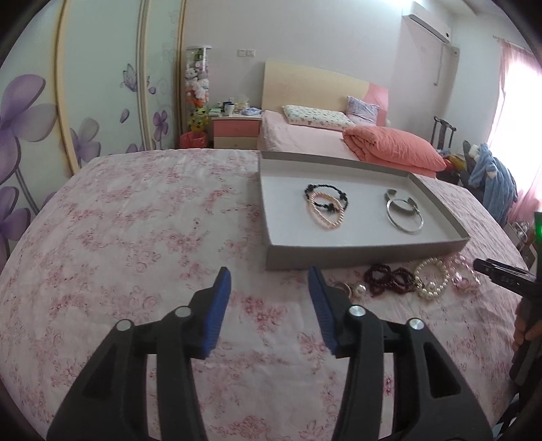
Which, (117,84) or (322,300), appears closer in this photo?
(322,300)

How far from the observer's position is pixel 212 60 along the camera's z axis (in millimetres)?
1580

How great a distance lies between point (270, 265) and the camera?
186 millimetres

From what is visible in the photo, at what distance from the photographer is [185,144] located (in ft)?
5.66

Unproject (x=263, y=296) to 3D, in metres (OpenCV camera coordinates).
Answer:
(-0.006, 0.065, 0.171)

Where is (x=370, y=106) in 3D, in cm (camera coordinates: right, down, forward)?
(111.6, -128.2, 186.5)

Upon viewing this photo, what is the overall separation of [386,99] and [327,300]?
106.59 inches

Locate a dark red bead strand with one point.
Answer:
(389, 277)

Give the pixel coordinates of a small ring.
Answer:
(343,288)

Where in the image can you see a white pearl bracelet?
[430,281]

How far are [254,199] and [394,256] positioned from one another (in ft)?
0.62

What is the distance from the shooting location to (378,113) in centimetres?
196.3

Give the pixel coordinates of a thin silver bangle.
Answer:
[405, 220]

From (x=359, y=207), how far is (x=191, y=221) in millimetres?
232

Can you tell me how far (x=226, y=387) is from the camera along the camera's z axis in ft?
0.35

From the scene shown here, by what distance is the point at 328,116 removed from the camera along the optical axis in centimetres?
173.6

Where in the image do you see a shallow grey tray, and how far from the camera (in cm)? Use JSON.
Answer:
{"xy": [366, 254], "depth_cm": 18.9}

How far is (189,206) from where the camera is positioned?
0.25 metres

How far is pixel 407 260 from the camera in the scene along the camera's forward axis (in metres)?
0.21

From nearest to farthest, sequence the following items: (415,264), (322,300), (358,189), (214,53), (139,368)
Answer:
1. (139,368)
2. (322,300)
3. (415,264)
4. (358,189)
5. (214,53)

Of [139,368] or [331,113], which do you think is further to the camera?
[331,113]

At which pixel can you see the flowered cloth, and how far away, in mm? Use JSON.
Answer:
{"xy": [135, 237], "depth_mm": 201}

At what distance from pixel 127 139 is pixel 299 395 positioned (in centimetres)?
143.7
